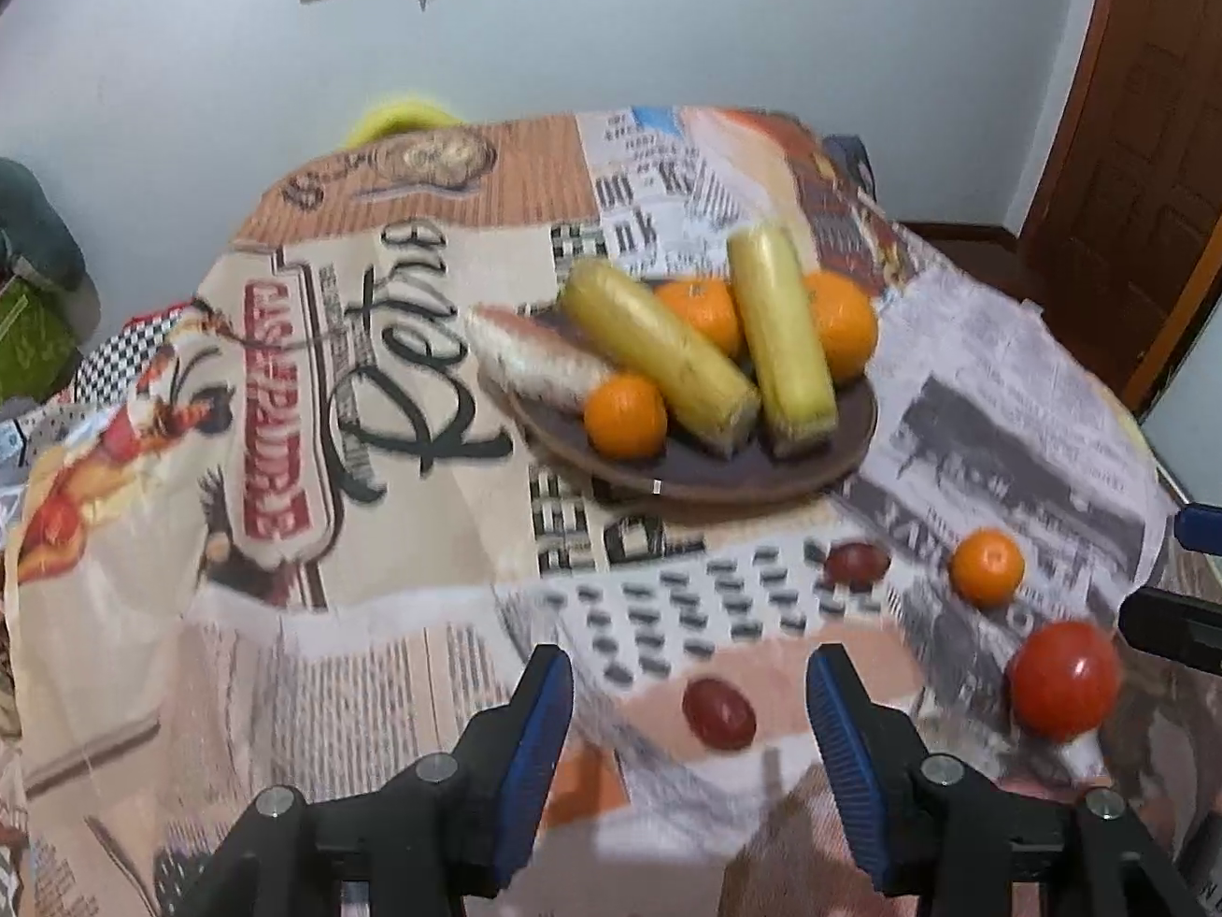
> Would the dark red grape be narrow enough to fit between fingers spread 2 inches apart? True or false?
true
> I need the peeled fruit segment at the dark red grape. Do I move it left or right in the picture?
right
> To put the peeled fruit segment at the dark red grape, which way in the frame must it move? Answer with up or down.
down
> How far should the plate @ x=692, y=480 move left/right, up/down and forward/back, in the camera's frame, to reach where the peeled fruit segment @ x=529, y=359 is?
left: 2.9 inches, up: 2.2 inches, forward: 0.1 inches
